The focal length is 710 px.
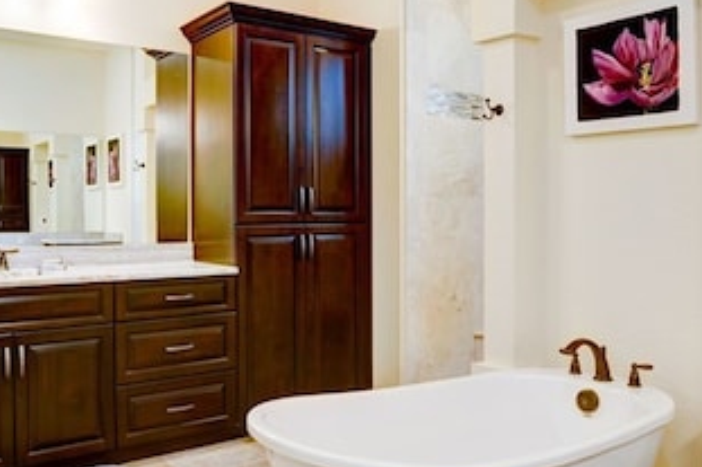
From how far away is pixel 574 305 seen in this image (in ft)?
9.66

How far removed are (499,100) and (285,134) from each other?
3.86ft

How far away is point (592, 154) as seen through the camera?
284 centimetres

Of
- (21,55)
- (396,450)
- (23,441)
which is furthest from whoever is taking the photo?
(21,55)

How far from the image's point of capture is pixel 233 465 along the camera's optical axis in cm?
328

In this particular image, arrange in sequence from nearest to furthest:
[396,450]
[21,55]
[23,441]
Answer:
[396,450]
[23,441]
[21,55]

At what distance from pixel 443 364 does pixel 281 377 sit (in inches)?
39.1

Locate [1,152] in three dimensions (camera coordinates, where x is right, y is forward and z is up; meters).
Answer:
(-1.71, 3.49, 0.40)

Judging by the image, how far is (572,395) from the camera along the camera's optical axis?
2.55 m

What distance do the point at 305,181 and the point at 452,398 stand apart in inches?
61.6

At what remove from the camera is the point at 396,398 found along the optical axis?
2.47 m

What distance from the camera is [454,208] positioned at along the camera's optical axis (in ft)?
13.6

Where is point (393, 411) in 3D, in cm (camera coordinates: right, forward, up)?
(15, 246, -61)

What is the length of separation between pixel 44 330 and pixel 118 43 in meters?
1.59

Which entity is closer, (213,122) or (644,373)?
(644,373)

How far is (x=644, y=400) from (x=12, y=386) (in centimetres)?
242

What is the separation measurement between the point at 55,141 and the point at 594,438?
2947mm

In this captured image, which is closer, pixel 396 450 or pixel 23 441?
pixel 396 450

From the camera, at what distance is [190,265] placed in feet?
12.2

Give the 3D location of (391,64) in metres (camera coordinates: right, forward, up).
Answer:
(0.23, 3.89, 0.94)

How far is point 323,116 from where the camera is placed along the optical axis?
379 centimetres

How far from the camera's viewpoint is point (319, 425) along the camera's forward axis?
2243 mm

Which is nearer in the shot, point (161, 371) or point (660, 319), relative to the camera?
point (660, 319)
